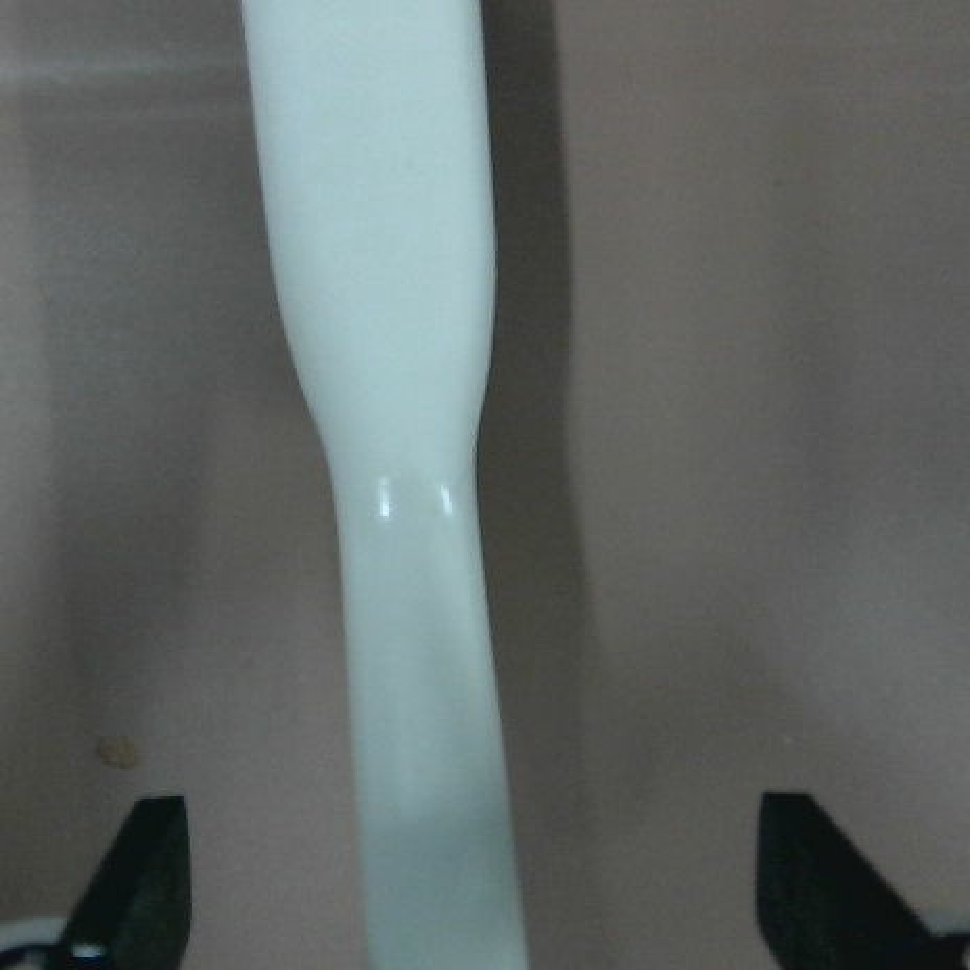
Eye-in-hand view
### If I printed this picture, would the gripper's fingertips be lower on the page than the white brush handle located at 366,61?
Yes.

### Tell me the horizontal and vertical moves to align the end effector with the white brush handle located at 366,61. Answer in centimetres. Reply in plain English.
1.9 centimetres to the left and 12.4 centimetres up to line up with the white brush handle located at 366,61.

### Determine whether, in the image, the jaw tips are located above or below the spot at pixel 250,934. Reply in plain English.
In the image, the jaw tips are above the spot at pixel 250,934.

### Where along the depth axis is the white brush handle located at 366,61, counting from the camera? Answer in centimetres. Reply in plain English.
15.8 centimetres, roughly.

